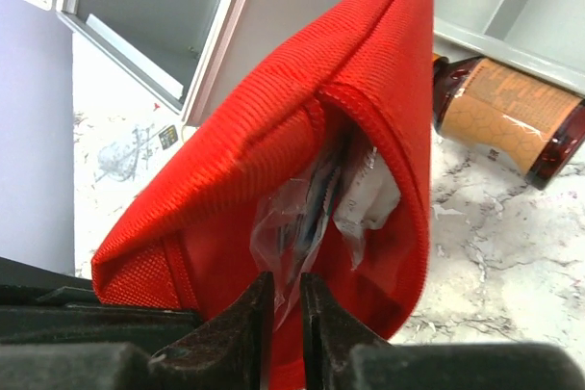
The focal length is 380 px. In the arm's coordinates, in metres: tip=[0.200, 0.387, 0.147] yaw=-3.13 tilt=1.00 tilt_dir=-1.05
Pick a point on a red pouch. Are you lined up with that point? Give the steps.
Red pouch: pixel (175, 254)
Spot straight below the gripper: (287, 279)
Error right in the image ≈ -0.009 m
Error up in the image ≈ 0.013 m
Image right, in the arm's axes = (cos(yaw), sin(yaw)) = (cos(-3.13), sin(-3.13)) = (-1.000, -0.012)
Image up, in the arm's axes = (-sin(yaw), cos(yaw)) = (0.012, -1.000)
Move = error right * image right + error up * image up = -0.009 * (-1.000, -0.012) + 0.013 * (0.012, -1.000) = (0.009, -0.013) m
Target = tip + move = (0.200, 0.387) + (0.009, -0.013) = (0.209, 0.374) m
Distance to move = sqrt(0.009^2 + (-0.013)^2) = 0.016 m
Lined up (within 0.02 m)? 0.016 < 0.02, so yes
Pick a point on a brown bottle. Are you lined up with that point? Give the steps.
Brown bottle: pixel (492, 106)
Spot straight below the gripper: (287, 279)
Error right in the image ≈ 0.059 m
Error up in the image ≈ 0.076 m
Image right, in the arm's axes = (cos(yaw), sin(yaw)) = (cos(-3.13), sin(-3.13)) = (-1.000, -0.012)
Image up, in the arm's axes = (-sin(yaw), cos(yaw)) = (0.012, -1.000)
Move = error right * image right + error up * image up = 0.059 * (-1.000, -0.012) + 0.076 * (0.012, -1.000) = (-0.058, -0.077) m
Target = tip + move = (0.200, 0.387) + (-0.058, -0.077) = (0.142, 0.310) m
Distance to move = sqrt((-0.058)^2 + (-0.077)^2) = 0.096 m
Lined up (within 0.02 m)? 0.096 >= 0.02, so no
